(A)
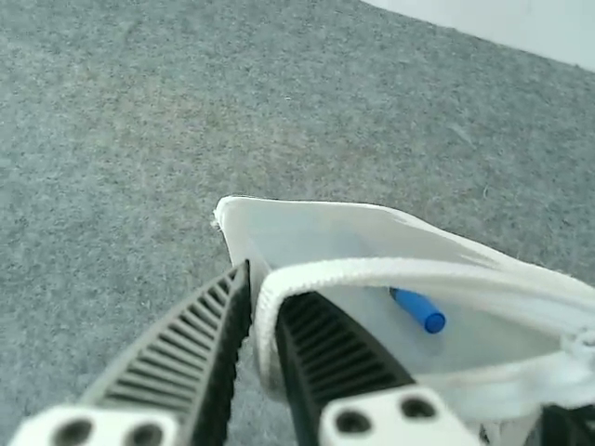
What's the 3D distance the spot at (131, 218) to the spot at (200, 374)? 9.1 inches.
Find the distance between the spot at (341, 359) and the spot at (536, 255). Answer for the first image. 10.1 inches.
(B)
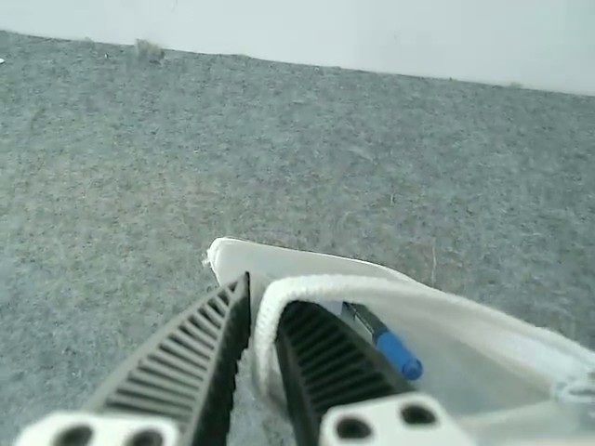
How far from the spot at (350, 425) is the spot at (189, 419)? 1.1 inches.
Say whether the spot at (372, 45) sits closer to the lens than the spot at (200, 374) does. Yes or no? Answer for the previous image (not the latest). No.
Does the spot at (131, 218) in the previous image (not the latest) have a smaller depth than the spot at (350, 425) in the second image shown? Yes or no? No.
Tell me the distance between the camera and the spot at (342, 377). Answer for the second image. 3.5 inches.
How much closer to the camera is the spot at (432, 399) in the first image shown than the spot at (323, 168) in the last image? 10.7 inches.
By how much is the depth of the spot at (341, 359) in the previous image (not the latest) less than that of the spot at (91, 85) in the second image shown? 11.9 inches.
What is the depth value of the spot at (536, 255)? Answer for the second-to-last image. 11.6 inches.
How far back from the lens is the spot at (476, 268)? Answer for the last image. 11.9 inches.
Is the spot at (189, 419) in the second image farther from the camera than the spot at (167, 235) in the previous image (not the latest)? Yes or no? No.
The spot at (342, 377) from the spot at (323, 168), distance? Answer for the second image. 10.6 inches.
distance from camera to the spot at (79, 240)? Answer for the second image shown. 12.3 inches.
